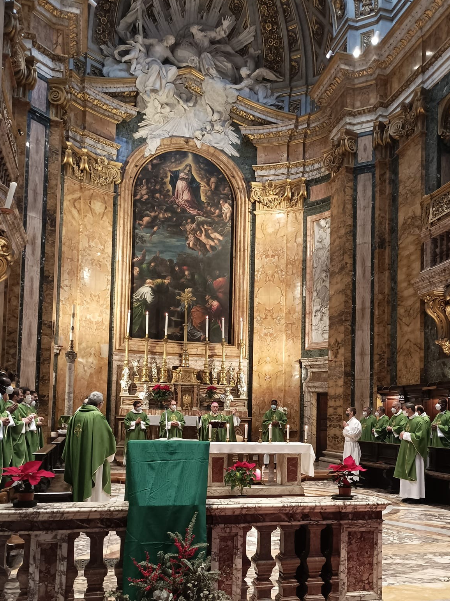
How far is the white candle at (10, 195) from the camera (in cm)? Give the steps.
Edge pixels: (14, 181), (6, 208)
Real size ≈ 33.6 cm
Size in the image = sqrt((14 - 6)^2 + (208 - 181)^2) = 28 px
Focal length ≈ 560 px
Distance = focal length * real size / size in the image = 560 * 33.6 / 28 = 672.0 cm
